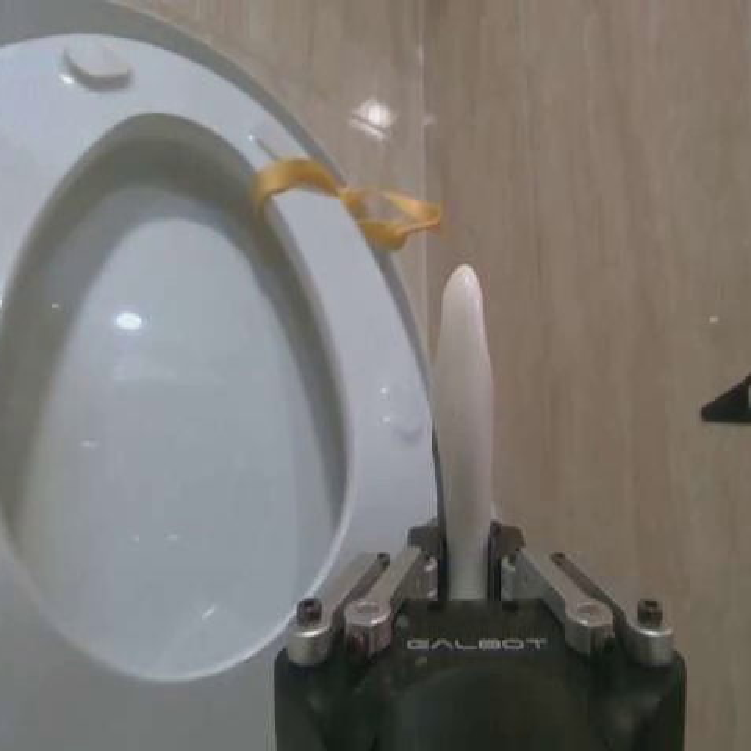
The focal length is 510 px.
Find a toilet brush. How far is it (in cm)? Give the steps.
Pixel: (463, 390)
Edges: (436, 433), (494, 432)
Span in pixels = √((494 - 436)² + (433 - 432)²) = 58 px
Actual span ≈ 1.9 cm
Depth = focal length × actual span / span in pixels = 510 × 1.9 / 58 = 16.7 cm
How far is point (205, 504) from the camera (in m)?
0.367
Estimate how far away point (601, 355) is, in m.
0.667
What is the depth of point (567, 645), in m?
0.119
